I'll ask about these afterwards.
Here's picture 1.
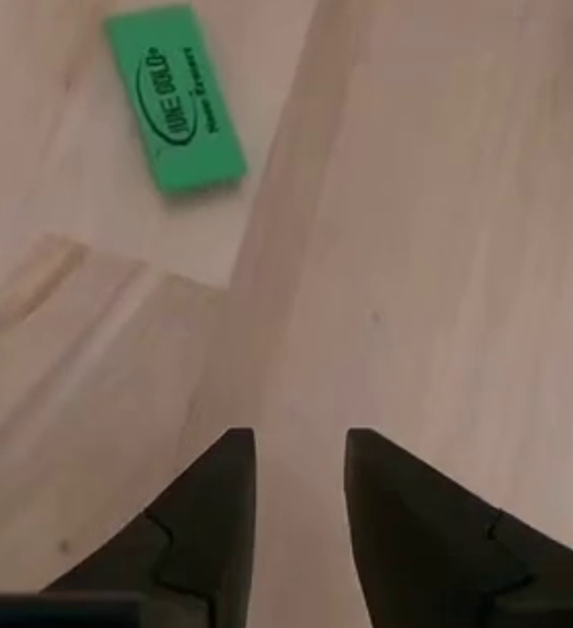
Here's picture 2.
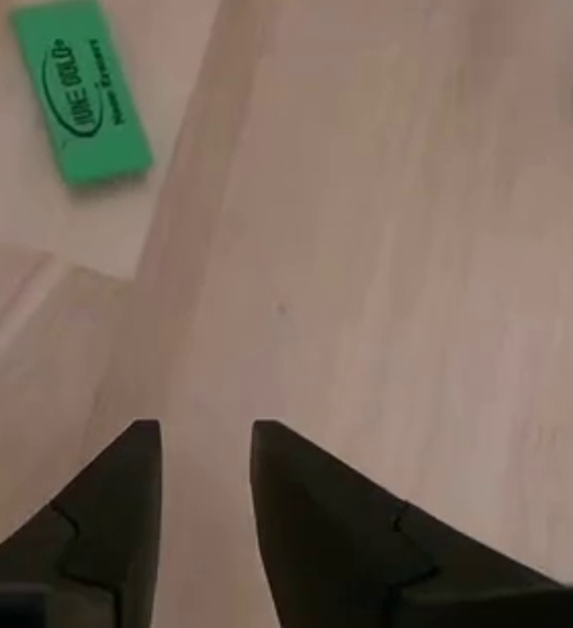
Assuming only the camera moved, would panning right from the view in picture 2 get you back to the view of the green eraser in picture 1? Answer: No
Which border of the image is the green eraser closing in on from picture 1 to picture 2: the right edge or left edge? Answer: Left edge
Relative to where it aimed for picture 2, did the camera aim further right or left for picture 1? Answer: Left
